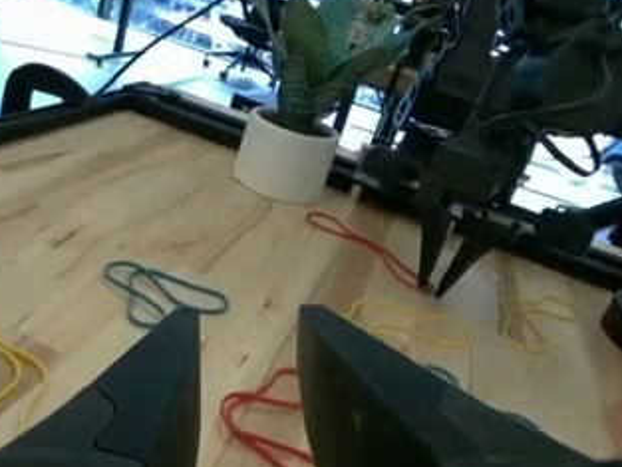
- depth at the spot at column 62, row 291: 39.6 cm
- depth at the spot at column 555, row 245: 75.0 cm
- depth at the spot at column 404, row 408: 7.3 cm
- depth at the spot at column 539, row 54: 50.2 cm
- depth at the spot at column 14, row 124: 59.8 cm
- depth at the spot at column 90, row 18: 392.4 cm
